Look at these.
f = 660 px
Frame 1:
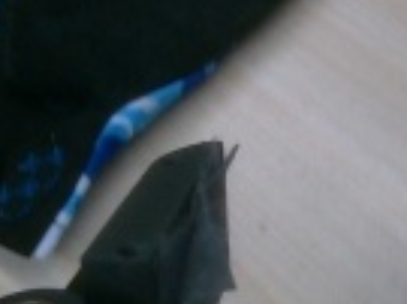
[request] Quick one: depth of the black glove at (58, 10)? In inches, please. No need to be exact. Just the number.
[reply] 7
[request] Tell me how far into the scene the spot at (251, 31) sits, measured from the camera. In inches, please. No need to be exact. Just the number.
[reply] 7
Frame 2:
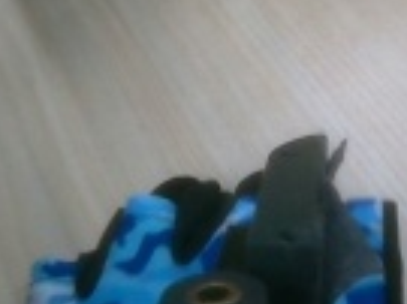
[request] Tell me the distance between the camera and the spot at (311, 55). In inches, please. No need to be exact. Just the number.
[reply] 7
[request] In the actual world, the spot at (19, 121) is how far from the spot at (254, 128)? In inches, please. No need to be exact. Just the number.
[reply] 3
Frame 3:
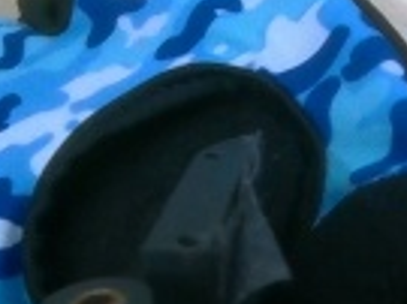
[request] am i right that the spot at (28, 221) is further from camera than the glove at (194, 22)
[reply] No
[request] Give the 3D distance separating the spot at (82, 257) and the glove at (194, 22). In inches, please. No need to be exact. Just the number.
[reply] 2
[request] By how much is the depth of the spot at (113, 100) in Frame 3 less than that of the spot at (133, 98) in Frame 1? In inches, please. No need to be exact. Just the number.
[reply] 2
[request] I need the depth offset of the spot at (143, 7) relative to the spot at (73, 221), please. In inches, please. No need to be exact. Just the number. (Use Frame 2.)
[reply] 1
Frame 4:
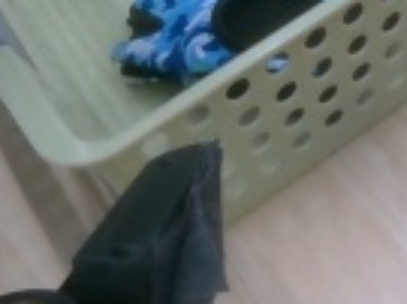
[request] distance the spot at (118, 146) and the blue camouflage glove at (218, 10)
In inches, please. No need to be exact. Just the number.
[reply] 4
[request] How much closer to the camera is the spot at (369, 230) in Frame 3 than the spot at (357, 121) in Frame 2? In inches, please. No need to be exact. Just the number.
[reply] 4
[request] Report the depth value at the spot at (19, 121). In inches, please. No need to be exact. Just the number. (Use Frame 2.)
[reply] 8
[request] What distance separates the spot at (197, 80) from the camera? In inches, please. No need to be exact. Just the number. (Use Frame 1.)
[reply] 6
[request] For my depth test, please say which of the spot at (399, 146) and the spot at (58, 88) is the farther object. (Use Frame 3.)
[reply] spot at (58, 88)
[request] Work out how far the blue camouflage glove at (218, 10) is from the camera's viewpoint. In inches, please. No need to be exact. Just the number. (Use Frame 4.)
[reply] 11
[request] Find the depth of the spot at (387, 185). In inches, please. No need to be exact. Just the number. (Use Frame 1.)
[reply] 6
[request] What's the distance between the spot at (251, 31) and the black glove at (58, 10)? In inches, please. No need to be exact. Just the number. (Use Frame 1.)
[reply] 2
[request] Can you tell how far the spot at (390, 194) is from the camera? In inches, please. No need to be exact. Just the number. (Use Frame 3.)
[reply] 3
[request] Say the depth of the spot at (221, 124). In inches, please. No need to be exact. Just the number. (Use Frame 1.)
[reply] 6
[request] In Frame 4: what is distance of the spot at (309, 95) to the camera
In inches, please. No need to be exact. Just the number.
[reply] 9
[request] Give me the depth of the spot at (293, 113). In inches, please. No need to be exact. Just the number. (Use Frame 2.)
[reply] 7
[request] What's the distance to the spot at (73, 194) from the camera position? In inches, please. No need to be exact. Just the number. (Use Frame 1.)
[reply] 6
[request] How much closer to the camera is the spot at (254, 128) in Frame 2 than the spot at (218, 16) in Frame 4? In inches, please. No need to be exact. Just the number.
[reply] 4
